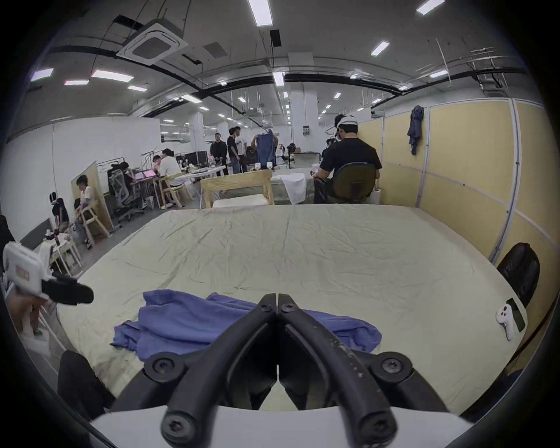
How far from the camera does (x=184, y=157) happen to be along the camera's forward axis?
542.4 centimetres

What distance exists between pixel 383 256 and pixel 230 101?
893.9 centimetres

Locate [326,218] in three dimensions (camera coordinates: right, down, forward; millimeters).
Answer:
(244, -34, 853)

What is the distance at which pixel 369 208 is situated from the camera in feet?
3.123

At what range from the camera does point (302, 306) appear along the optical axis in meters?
0.376

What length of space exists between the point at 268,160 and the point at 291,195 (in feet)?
4.127

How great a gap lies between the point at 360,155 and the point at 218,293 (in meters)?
1.479

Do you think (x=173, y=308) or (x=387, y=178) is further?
(x=387, y=178)

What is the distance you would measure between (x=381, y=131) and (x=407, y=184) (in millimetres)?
1007

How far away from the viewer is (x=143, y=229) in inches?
33.43

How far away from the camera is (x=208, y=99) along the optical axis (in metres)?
5.623

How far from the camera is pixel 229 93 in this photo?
231.60 inches

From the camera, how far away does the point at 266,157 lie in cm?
287.5

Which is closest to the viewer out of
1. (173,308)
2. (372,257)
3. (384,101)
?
(173,308)

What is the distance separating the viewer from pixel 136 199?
8.907 feet

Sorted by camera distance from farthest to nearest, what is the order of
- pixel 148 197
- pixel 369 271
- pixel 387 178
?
pixel 148 197
pixel 387 178
pixel 369 271

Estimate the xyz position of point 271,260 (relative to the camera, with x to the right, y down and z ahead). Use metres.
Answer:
(-0.031, 0.123, 0.555)

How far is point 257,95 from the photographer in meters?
6.115

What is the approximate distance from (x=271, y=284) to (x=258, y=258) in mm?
138

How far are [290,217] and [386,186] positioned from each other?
1.792 m

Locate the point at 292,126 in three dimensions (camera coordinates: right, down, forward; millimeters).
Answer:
(445, -3727, 5608)

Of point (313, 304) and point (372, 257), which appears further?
point (372, 257)

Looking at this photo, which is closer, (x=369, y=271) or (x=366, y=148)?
(x=369, y=271)
